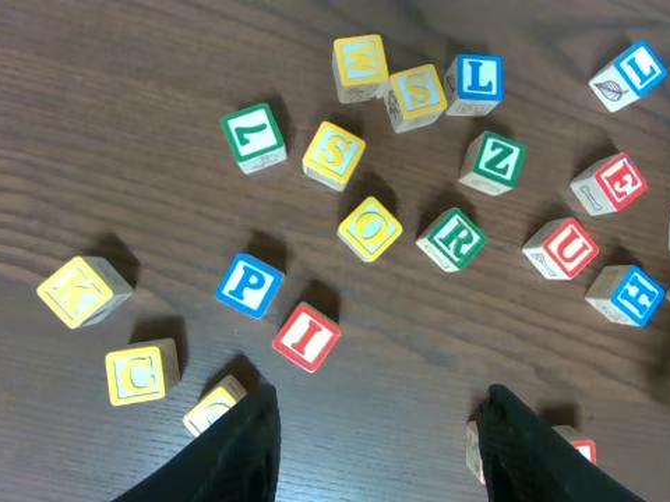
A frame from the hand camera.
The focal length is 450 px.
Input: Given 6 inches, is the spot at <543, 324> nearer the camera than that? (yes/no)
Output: No
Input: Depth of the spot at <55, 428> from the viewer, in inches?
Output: Roughly 11.4 inches
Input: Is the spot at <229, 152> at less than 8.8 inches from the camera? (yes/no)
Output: No
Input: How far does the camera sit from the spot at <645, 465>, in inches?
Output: Roughly 12.0 inches
